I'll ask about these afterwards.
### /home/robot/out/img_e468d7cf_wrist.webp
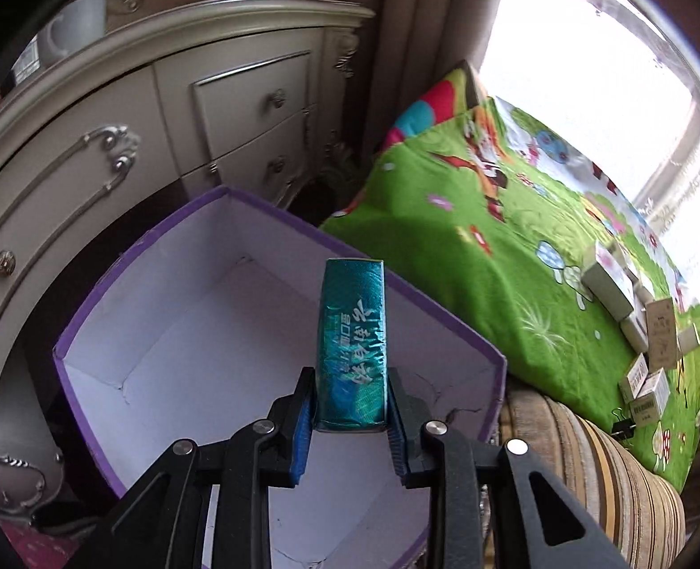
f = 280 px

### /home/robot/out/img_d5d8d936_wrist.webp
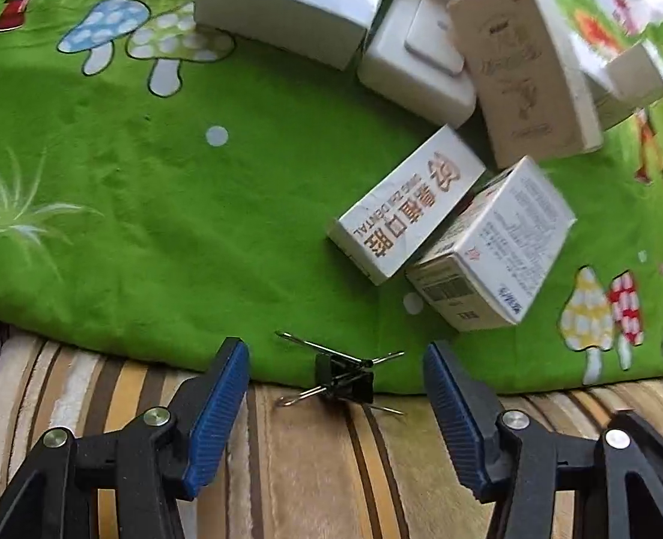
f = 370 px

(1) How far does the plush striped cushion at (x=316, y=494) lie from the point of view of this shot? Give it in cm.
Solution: 10.3
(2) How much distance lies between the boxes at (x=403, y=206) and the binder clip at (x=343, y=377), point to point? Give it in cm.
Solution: 7.1
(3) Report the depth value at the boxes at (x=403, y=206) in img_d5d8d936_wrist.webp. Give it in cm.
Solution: 14.7
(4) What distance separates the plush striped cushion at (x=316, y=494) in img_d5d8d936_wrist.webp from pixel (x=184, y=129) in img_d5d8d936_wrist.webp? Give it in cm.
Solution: 15.0
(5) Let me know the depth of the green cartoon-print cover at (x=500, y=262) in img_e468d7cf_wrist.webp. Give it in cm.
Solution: 22.5
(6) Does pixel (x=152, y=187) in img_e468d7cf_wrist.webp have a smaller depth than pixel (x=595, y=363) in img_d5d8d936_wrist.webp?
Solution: nope
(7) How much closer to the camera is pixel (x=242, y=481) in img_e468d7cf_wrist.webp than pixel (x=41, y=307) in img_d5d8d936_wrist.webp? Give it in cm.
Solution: 6.3
